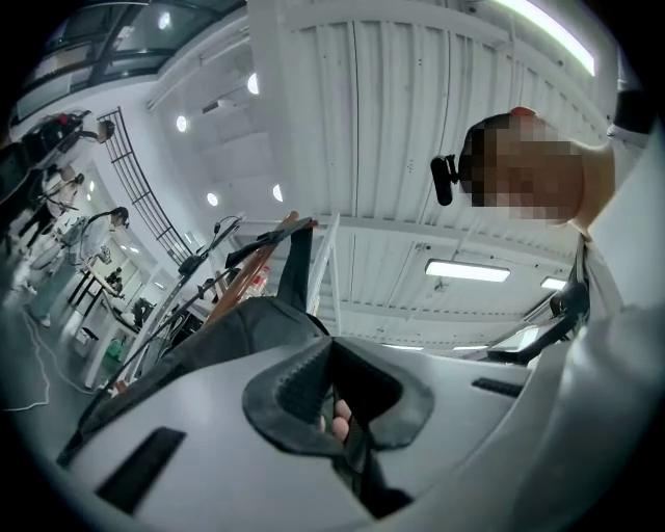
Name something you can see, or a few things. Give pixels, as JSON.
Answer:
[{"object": "wooden hook", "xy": [262, 259]}, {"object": "backpack", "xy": [209, 344]}]

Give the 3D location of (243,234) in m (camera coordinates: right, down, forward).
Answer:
(-0.475, -0.165, 0.773)

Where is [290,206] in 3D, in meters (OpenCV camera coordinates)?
(-0.495, -0.702, 1.776)

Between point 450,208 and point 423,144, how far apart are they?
71.9 cm

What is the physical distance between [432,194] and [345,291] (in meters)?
2.082

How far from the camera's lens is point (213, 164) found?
1.481m

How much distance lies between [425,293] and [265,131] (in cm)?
314.1

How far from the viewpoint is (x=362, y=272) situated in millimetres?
2394

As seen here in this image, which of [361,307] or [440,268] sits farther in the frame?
[361,307]

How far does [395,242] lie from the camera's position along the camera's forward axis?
72.76 inches

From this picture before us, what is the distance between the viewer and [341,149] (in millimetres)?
1221

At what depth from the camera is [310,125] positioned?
1.093 m

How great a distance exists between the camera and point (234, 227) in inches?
30.03

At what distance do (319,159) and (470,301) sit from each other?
11.204 ft

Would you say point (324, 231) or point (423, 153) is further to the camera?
point (423, 153)

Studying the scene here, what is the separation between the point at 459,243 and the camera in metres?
1.413

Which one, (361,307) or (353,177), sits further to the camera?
(361,307)

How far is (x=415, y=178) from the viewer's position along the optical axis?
4.139 feet
